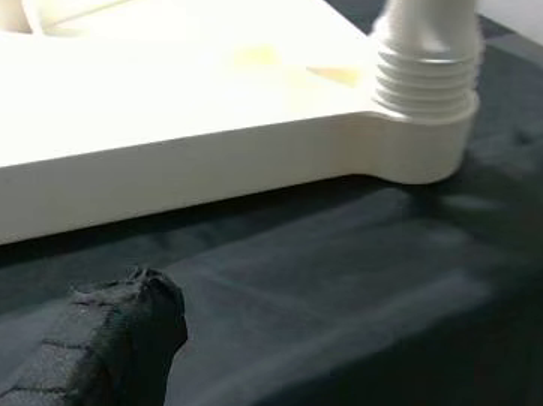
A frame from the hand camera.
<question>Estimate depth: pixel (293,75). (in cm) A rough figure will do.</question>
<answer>Pixel (293,75) sits about 33 cm away.</answer>
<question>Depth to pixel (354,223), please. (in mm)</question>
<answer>Its depth is about 262 mm.</answer>
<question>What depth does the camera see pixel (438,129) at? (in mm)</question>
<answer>275 mm.</answer>
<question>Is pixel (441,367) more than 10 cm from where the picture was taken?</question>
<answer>Yes</answer>
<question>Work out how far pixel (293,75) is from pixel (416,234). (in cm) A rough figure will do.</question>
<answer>Roughly 12 cm.</answer>
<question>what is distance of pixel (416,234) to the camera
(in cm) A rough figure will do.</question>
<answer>Around 26 cm.</answer>
